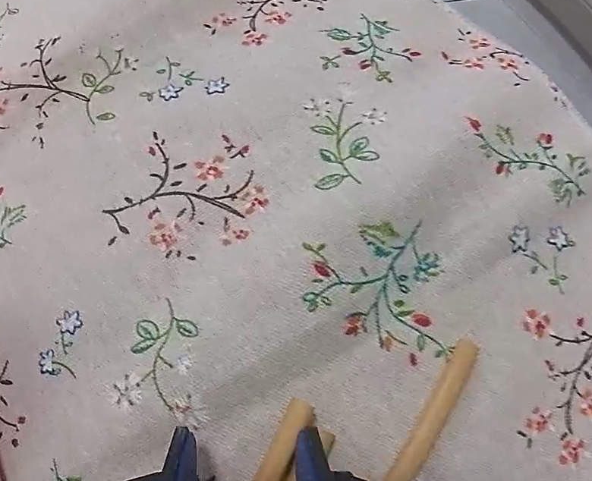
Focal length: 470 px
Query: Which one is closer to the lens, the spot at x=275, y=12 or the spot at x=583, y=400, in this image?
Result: The spot at x=583, y=400
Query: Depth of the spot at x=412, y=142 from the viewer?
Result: ~16.3 centimeters
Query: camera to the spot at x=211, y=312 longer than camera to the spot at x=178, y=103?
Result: No
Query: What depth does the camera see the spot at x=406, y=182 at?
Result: ~15.5 centimeters
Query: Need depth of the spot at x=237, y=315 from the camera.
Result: ~13.7 centimeters
